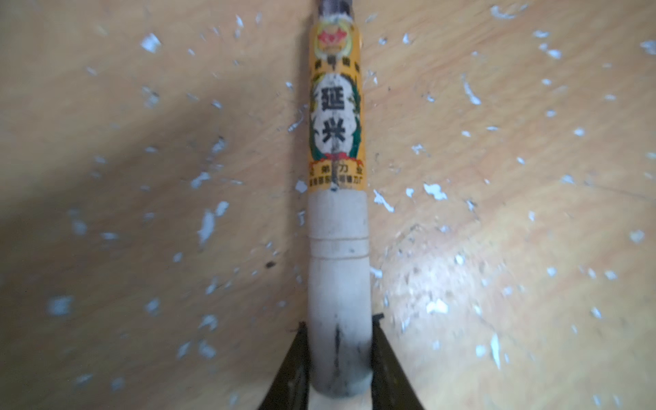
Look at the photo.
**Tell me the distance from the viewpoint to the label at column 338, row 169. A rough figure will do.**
It's 3 in away.

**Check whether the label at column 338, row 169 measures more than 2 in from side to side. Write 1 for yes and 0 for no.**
0

